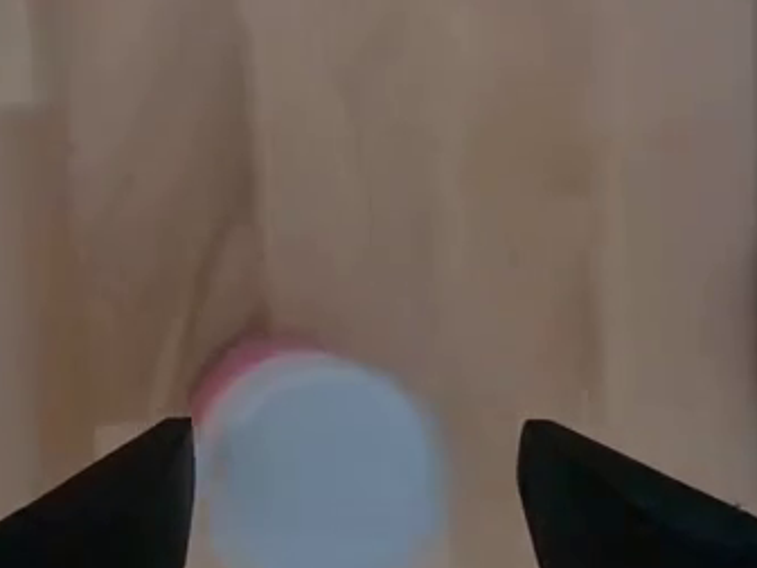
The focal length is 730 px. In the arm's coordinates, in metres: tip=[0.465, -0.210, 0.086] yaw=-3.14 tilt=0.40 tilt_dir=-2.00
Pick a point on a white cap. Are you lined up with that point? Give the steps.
White cap: pixel (323, 481)
Spot straight below the gripper: (364, 456)
Error right in the picture ≈ -0.006 m
Error up in the picture ≈ -0.004 m
Picture right, in the arm's axes = (cos(yaw), sin(yaw)) = (cos(-3.14), sin(-3.14)) = (-1.000, -0.002)
Picture up, in the arm's axes = (-sin(yaw), cos(yaw)) = (0.002, -1.000)
Move = error right × picture right + error up × picture up = -0.006 × (-1.000, -0.002) + (-0.004) × (0.002, -1.000) = (0.006, 0.004) m
Goal = tip + move = (0.465, -0.210) + (0.006, 0.004) = (0.471, -0.206) m
Length of the move = √(0.006² + 0.004²) = 0.007 m
Lined up (within 0.02 m)? 0.007 < 0.02, so yes
